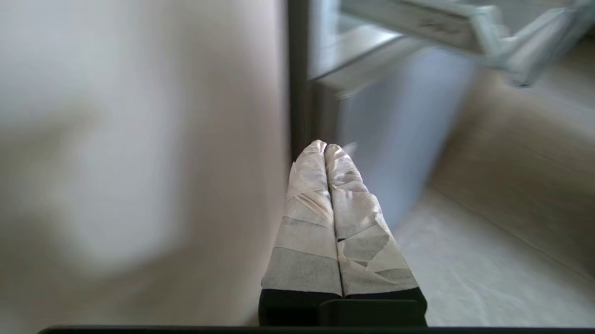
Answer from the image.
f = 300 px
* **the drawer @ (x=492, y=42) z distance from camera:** 334 millimetres
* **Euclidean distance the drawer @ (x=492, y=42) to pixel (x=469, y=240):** 1036 millimetres
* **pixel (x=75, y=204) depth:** 311 millimetres
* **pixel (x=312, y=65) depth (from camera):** 435 millimetres
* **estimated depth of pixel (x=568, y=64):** 2000 millimetres
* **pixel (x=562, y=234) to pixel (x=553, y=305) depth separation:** 179 millimetres
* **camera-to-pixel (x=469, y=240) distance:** 1169 millimetres
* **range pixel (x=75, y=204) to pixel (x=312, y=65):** 333 millimetres
